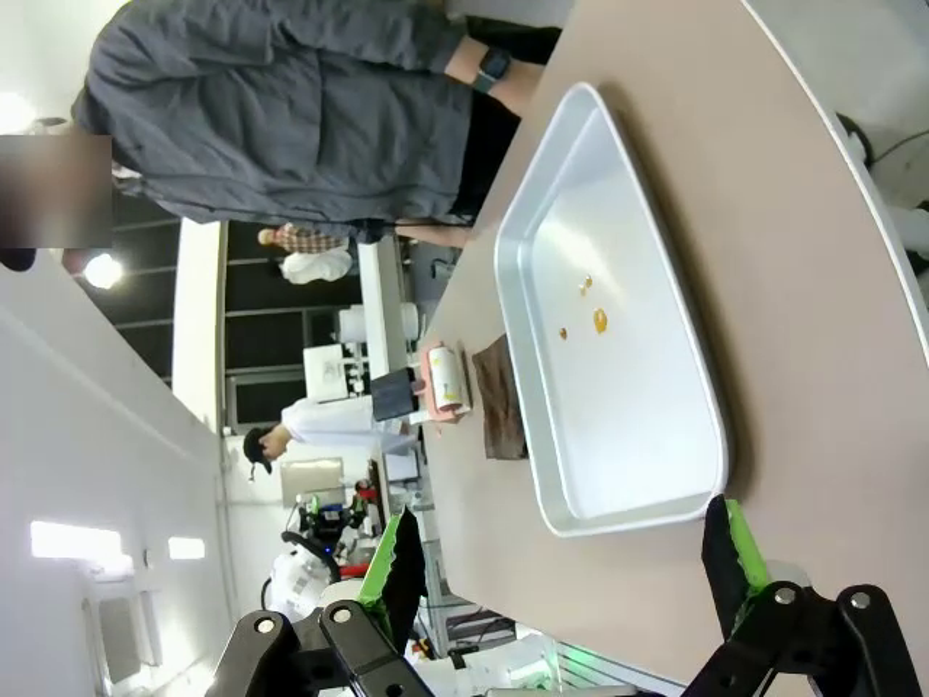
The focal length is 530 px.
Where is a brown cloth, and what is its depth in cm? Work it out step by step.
Location: (504, 436)
Endpoints: (489, 347), (507, 458)
Apparent size = sqrt((507 - 489)**2 + (458 - 347)**2) = 112 px
Real size ~ 15.7 cm
Depth = focal length * real size / apparent size = 530 * 15.7 / 112 = 74.3 cm
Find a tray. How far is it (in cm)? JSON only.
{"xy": [620, 407], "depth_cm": 43.3}
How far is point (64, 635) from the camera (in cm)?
179.5
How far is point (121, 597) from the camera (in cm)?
254.0
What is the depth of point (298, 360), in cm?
668.2
